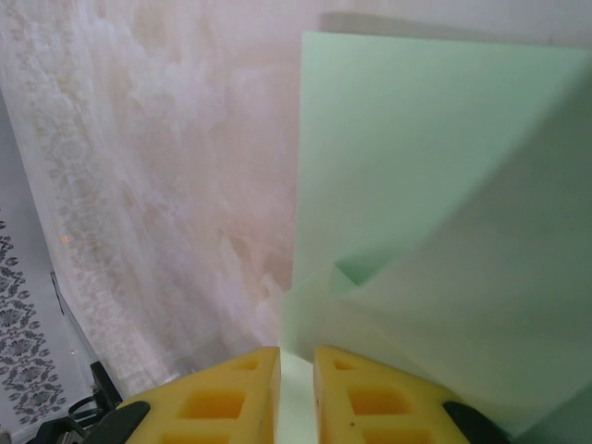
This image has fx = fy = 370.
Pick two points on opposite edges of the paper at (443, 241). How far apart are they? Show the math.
Actual span ~ 5.8 cm
Edge pixels: (435, 381), (456, 43)
Span in pixels = sqrt((456 - 435)**2 + (381 - 43)**2) = 339 px
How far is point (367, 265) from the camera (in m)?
0.074
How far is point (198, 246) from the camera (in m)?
0.130
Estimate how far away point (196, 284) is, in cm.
14.0
